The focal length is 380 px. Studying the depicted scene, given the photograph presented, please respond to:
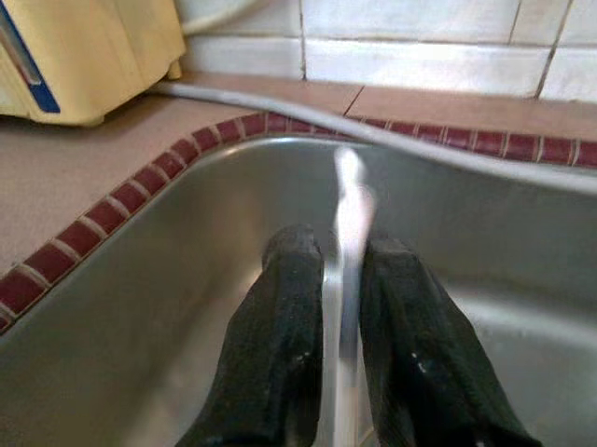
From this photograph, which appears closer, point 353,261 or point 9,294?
point 353,261

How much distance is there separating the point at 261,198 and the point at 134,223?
104mm

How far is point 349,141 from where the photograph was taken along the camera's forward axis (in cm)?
26.6

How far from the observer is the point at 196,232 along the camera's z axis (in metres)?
0.27

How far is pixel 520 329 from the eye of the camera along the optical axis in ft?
0.97

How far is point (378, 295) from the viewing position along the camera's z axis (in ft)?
0.23

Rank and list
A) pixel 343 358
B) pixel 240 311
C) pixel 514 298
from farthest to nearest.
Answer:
1. pixel 514 298
2. pixel 343 358
3. pixel 240 311

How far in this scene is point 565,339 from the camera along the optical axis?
0.939ft

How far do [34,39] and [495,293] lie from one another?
361mm

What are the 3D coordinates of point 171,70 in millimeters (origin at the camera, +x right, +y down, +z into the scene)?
(-114, -134, 339)

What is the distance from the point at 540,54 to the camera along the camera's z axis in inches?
10.59

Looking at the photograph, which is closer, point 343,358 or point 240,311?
point 240,311

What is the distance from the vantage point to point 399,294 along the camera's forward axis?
0.07 metres

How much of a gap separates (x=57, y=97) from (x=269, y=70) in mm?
178

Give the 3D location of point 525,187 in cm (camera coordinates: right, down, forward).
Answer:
(14.3, -1.9, 23.2)

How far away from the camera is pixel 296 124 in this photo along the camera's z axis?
0.925ft

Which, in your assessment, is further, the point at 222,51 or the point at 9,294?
the point at 222,51

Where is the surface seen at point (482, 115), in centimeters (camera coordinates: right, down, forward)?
(13.6, -7.6, 27.2)

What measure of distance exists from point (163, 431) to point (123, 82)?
9.65 inches

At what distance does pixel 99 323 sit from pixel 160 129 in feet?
0.48

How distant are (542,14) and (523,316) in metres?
0.22

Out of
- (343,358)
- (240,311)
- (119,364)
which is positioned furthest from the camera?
(119,364)

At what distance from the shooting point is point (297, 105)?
0.28m
